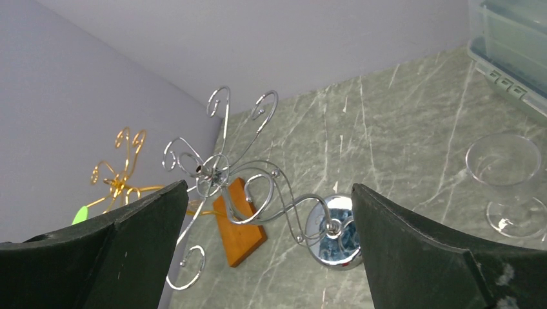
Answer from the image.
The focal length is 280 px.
> I need to line up with the silver rack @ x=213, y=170. How far sideways?
7.3 cm left to line up with the silver rack.
> Would the silver rack remain out ahead of the end effector after it moves 30 cm forward? Yes or no?
No.
